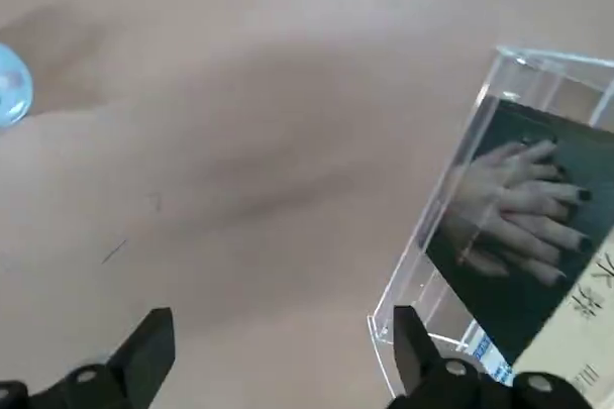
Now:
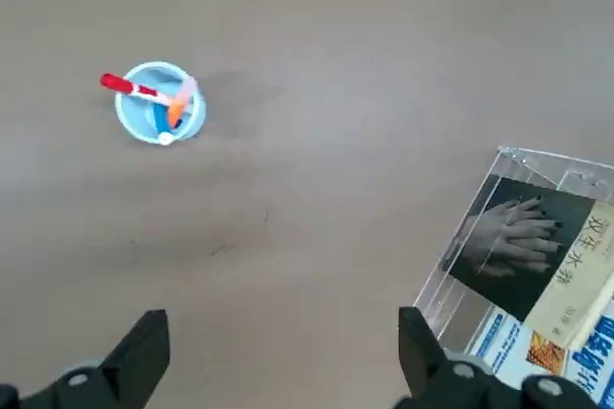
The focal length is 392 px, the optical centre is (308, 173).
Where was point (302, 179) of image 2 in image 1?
[190, 148]
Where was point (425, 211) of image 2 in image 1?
[384, 167]
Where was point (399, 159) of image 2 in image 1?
[329, 95]
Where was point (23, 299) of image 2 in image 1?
out of view
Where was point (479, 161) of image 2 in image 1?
[464, 76]
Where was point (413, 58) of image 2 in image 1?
out of view
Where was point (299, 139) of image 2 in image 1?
[170, 92]
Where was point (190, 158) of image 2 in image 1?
[34, 144]
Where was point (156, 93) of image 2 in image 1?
out of view
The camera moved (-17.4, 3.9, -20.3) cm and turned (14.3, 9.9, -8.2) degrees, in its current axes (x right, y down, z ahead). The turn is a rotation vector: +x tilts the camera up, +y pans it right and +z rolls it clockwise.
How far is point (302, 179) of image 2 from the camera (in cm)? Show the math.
In image 1: (190, 148)
Lens distortion: small
Without the rotation = (190, 148) rotated by (-14.3, -9.9, 8.2) degrees = (107, 225)
Shift in x = 107 − 302 = -195 px
Pixels from centre = 107 − 308 = -201 px
Depth = (focal length × move right − pixels from centre × move ahead) / shift = (392 × (-17.4) − (-201) × (-20.3)) / (-195) = (-6820.8 − 4080.3) / (-195) = -10901.1 / (-195) = 55.9 cm
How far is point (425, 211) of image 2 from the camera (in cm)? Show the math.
In image 1: (384, 167)
Lens distortion: small
Without the rotation = (384, 167) rotated by (-14.3, -9.9, 8.2) degrees = (309, 272)
Shift in x = 309 − 425 = -116 px
Pixels from centre = 309 − 308 = 1 px
Depth = (focal length × move right − pixels from centre × move ahead) / shift = (392 × (-17.4) − 1 × (-20.3)) / (-116) = (-6820.8 − (-20.3)) / (-116) = -6800.5 / (-116) = 58.6 cm
